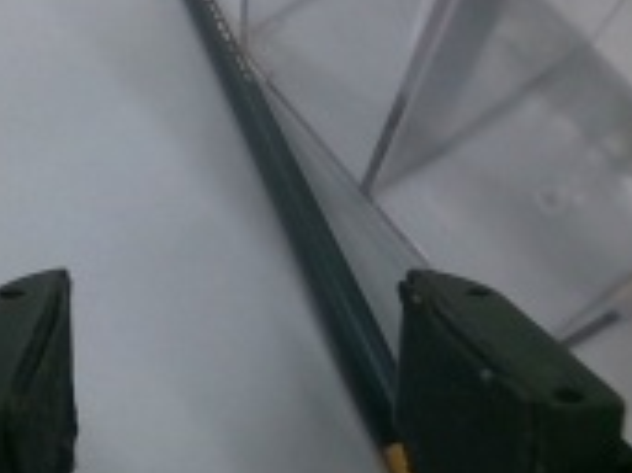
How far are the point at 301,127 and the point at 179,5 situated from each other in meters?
0.037

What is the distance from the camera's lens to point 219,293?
0.143m

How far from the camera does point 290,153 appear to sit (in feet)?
0.495

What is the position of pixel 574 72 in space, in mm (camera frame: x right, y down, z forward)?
(48, -31, 166)

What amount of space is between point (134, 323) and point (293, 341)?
1.11 inches

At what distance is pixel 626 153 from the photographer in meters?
0.160

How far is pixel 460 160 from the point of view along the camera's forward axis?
0.156 meters

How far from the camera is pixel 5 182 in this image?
146 millimetres

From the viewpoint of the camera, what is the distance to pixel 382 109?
0.157 metres

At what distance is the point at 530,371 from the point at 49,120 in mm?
108

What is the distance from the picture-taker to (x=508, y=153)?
0.517 feet

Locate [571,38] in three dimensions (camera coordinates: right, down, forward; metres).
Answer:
(0.048, -0.038, 0.168)

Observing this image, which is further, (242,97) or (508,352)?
(242,97)

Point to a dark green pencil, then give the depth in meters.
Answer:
[290,219], 0.147 meters

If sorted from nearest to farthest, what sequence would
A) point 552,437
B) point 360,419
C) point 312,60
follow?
1. point 552,437
2. point 360,419
3. point 312,60

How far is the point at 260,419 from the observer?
135mm

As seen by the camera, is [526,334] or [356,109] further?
[356,109]

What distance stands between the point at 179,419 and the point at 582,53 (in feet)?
0.340
